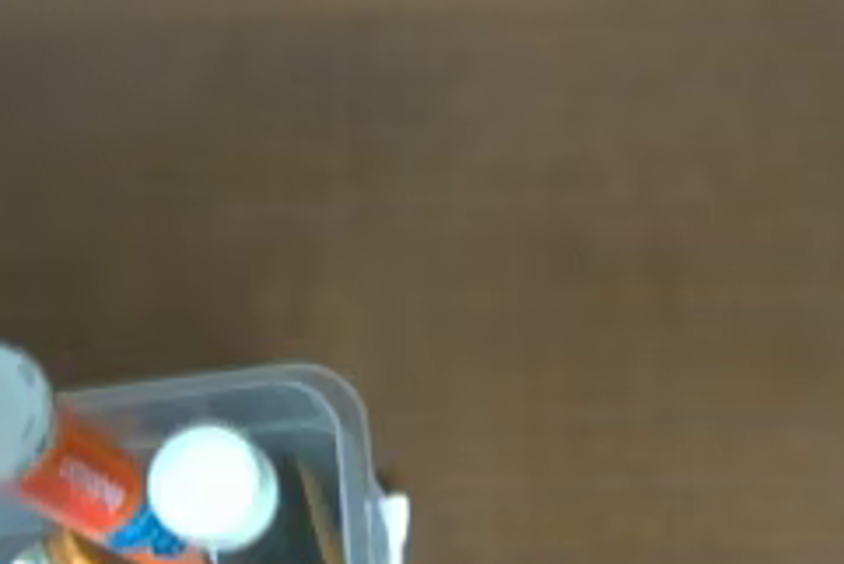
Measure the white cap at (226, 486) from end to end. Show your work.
Actual size ~ 3.2 cm
Endpoints: (148, 486), (274, 486)
Size in the image = 274 - 148 = 126 px
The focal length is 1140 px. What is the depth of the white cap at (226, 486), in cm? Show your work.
Distance = focal length * actual size / size in the image = 1140 * 3.2 / 126 = 29.0 cm
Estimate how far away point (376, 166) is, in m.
0.447
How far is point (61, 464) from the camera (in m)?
0.290
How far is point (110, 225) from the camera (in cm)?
44.7
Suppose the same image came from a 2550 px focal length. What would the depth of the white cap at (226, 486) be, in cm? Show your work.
Distance = focal length * actual size / size in the image = 2550 * 3.2 / 126 = 64.8 cm
